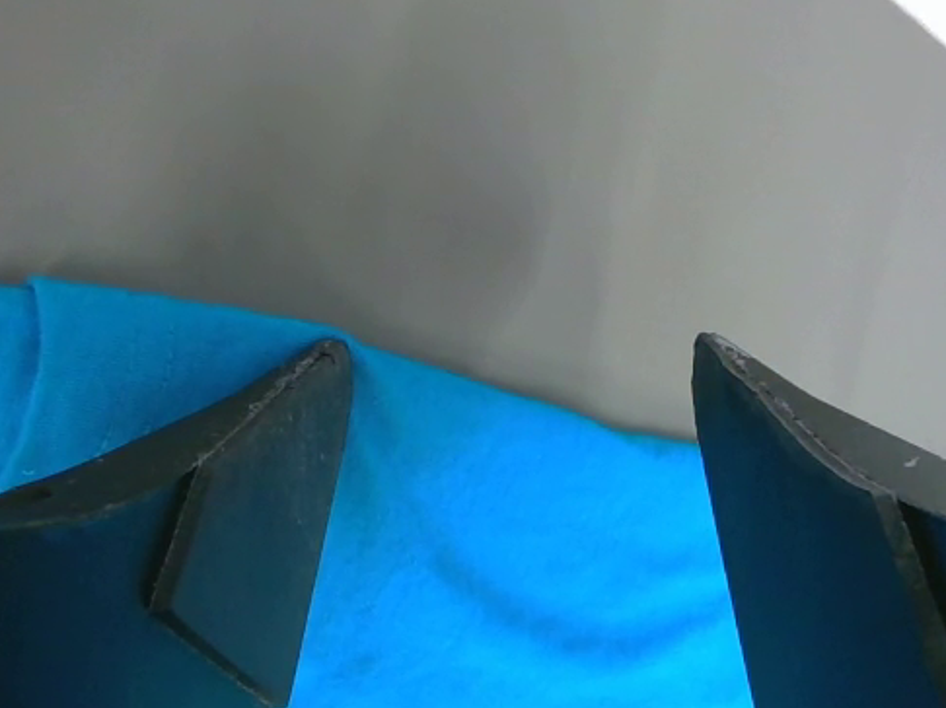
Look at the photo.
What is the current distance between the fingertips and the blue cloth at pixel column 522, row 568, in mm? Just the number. 58
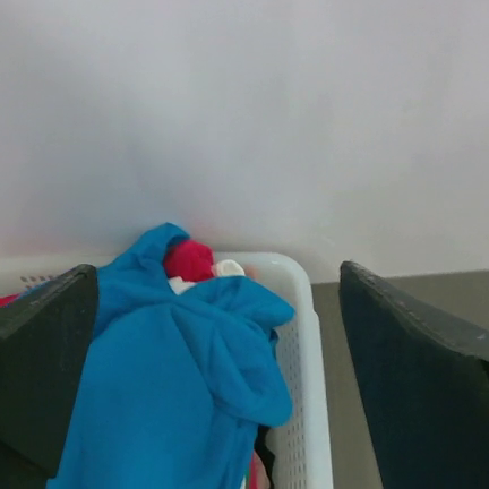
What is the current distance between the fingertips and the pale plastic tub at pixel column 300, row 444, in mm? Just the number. 255
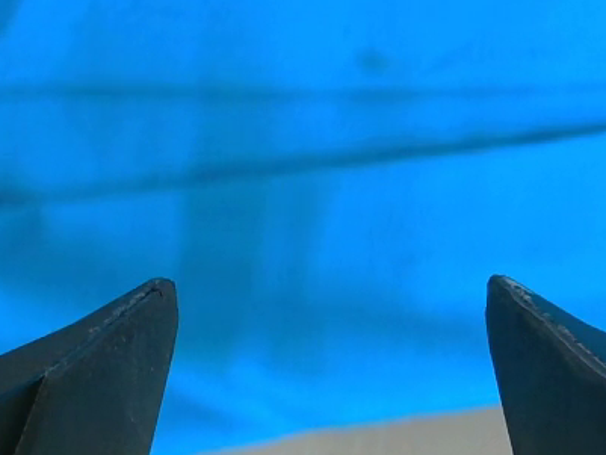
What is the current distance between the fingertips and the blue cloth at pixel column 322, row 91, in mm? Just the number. 77
